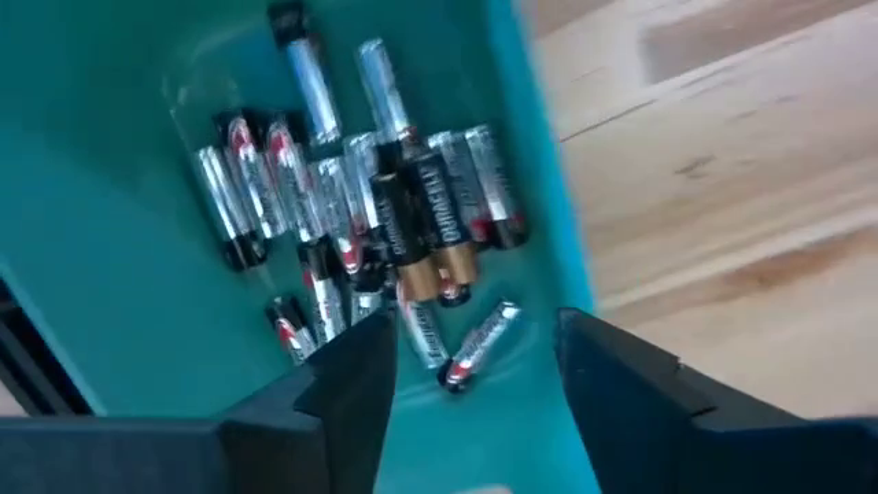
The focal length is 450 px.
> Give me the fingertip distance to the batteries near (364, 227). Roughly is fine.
around 8 centimetres
